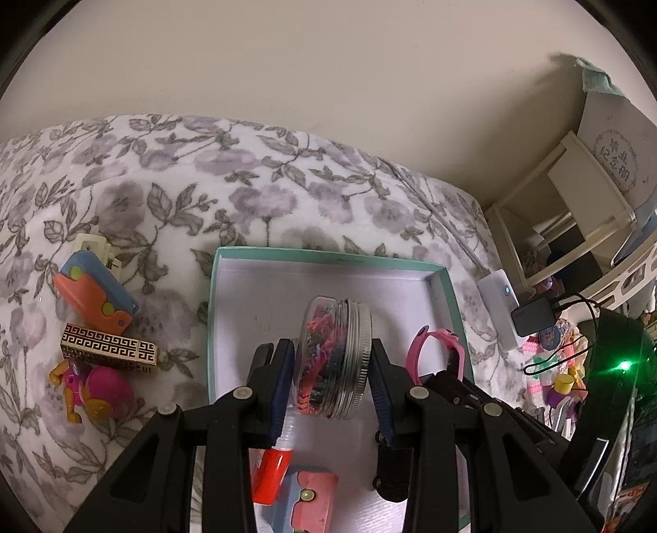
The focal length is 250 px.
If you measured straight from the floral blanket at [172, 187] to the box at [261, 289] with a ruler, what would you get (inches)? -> Straight line: 6 in.
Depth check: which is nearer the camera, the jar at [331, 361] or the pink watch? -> Pretty sure it's the jar.
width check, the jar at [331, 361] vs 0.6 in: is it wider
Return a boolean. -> True
